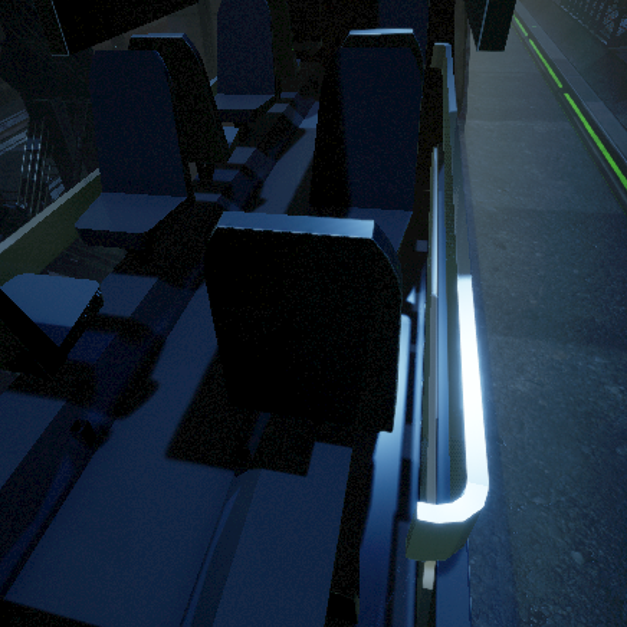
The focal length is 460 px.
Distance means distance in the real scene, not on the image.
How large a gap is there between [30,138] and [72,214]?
15.0 ft

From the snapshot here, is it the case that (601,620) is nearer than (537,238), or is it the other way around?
(601,620)

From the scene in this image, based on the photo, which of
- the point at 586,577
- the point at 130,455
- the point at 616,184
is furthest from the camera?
the point at 616,184

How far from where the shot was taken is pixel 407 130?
2.22 m

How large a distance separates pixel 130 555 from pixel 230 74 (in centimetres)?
381

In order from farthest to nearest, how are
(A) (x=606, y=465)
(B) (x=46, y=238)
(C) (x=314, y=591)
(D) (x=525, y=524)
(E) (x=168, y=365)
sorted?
(A) (x=606, y=465), (D) (x=525, y=524), (B) (x=46, y=238), (E) (x=168, y=365), (C) (x=314, y=591)

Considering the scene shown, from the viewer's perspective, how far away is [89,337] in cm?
213

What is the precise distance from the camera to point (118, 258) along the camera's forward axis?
6816 mm

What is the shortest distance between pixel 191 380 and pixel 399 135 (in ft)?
4.90

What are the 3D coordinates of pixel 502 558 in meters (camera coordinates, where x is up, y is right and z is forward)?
(-2.95, 2.25, 5.47)

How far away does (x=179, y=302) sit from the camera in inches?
100

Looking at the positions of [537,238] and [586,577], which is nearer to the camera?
[586,577]

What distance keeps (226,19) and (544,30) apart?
2767 centimetres

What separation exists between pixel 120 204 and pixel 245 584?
6.65 ft

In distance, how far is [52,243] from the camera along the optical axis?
8.28 ft

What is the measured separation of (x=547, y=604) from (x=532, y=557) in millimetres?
520

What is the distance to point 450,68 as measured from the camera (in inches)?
181

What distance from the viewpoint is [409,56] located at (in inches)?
82.7

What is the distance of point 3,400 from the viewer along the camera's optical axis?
1821mm

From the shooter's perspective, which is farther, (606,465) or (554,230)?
(554,230)

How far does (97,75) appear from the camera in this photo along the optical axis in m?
2.36

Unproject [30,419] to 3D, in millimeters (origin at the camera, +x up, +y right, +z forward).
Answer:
(-427, -1138, 1744)

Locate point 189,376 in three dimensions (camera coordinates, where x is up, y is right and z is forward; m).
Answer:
(-0.31, -0.60, 2.15)
